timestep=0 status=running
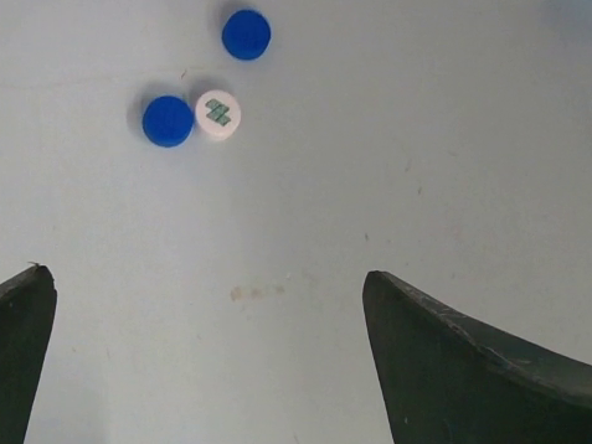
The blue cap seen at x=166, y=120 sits 31.5 centimetres from the camera.
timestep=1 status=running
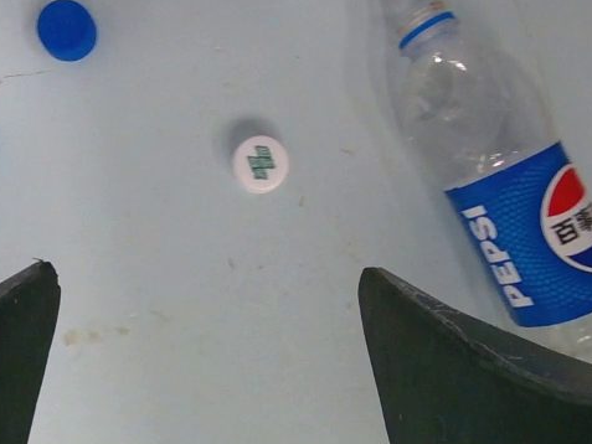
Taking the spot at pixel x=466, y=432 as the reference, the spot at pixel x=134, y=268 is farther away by 18.7 centimetres.
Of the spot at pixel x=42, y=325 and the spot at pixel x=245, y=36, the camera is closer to the spot at pixel x=42, y=325.
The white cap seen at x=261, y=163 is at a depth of 28.5 centimetres.
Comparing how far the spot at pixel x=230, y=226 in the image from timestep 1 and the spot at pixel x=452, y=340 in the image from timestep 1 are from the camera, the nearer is the spot at pixel x=452, y=340 in the image from timestep 1.
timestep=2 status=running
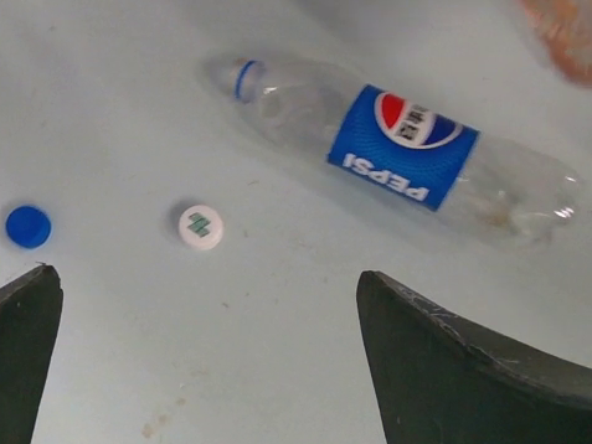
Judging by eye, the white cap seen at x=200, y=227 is 36.2 centimetres from the camera.
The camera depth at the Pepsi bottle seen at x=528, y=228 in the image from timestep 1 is 26.5 centimetres.
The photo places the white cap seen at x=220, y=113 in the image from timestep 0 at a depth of 32.4 centimetres.
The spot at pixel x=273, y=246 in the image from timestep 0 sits 34.2 centimetres from the camera.
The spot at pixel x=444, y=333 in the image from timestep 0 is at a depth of 10.1 centimetres.
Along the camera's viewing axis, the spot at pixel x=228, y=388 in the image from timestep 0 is 32.6 centimetres out.
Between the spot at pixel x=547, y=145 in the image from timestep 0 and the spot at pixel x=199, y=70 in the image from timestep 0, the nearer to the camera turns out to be the spot at pixel x=199, y=70 in the image from timestep 0.
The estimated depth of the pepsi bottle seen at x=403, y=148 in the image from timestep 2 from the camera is 33.5 centimetres.
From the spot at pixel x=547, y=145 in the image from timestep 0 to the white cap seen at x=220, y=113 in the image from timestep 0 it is 24.7 centimetres.
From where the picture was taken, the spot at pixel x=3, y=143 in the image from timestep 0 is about 28.9 centimetres away.
